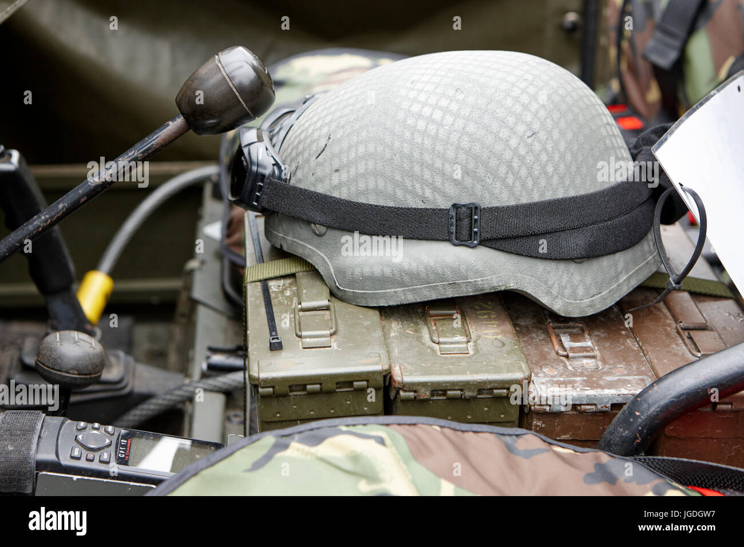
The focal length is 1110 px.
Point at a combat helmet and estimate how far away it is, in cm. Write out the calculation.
Position in the image: (454, 185)
Endpoints: (233, 163), (653, 205)
Span in pixels = sqrt((653 - 233)^2 + (205 - 163)^2) = 422 px
Real span: about 29.0 cm
Distance = focal length * real span / span in pixels = 1110 * 29.0 / 422 = 76.3 cm
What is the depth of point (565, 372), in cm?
74.1
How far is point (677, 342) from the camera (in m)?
0.769
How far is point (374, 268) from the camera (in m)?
0.765
